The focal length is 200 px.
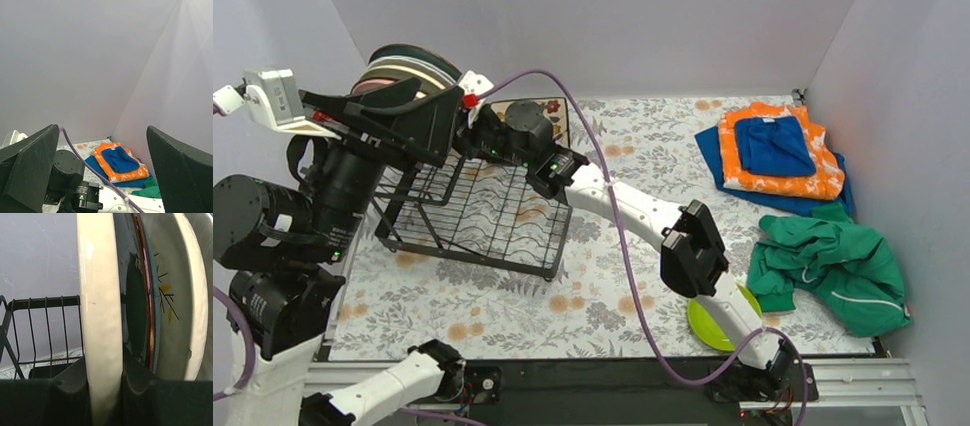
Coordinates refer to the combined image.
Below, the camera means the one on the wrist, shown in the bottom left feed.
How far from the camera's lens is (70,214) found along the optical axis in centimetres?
37.0

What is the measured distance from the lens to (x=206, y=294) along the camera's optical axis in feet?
0.382

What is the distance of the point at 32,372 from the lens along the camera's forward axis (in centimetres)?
41.7

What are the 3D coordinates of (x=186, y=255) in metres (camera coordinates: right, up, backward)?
(0.046, 0.037, -0.116)

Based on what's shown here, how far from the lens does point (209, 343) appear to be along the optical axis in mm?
124

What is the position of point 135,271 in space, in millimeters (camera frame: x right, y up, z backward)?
(17, 28, -118)

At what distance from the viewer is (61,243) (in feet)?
1.298

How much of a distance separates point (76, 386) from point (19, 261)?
14.89 inches

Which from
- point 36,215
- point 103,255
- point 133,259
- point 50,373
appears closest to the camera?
point 103,255

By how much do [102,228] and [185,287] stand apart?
0.213 ft

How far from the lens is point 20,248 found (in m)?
0.375

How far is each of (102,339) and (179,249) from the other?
3.23 inches

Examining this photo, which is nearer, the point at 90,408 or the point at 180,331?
the point at 90,408

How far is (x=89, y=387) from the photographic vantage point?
0.078 m

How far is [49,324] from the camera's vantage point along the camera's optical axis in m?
0.510

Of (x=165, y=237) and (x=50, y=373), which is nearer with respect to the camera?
(x=165, y=237)

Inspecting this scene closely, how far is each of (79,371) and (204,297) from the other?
8.1 cm
